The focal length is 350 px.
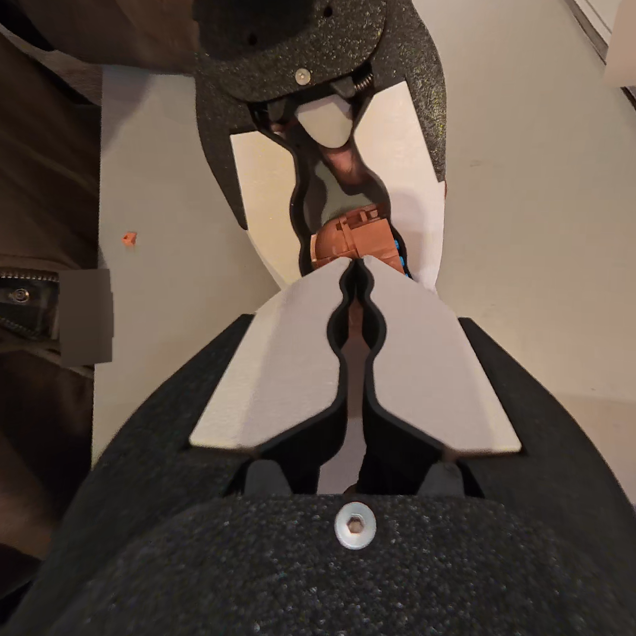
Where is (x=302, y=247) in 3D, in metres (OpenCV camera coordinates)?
(-0.006, -0.033, 0.154)

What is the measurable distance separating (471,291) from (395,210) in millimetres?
99

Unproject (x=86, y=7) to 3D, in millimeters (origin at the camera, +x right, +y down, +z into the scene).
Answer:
(-154, -209, 231)

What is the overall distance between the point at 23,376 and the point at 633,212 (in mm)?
389

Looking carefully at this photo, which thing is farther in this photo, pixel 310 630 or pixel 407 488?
pixel 407 488

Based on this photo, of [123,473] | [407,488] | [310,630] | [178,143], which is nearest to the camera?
[310,630]

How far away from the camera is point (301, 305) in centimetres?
10.1

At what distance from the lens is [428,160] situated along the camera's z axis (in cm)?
12.8

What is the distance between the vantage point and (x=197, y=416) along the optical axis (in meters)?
0.074

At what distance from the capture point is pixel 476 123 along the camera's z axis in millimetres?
208

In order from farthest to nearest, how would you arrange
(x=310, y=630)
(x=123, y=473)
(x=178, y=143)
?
(x=178, y=143)
(x=123, y=473)
(x=310, y=630)

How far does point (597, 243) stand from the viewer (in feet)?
0.625

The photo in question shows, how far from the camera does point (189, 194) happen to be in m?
0.258

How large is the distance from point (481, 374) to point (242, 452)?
5.3 cm

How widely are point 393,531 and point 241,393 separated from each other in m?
0.040

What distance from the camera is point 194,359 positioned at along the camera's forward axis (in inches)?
3.40

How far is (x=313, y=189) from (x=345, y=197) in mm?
24

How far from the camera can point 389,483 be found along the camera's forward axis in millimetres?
220

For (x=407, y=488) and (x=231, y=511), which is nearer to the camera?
(x=231, y=511)

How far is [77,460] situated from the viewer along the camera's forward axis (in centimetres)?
27.8

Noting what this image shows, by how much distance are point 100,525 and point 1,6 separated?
1.191ft

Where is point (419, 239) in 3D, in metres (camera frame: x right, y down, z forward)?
(0.044, -0.034, 0.141)

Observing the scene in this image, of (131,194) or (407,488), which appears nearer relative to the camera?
(407,488)
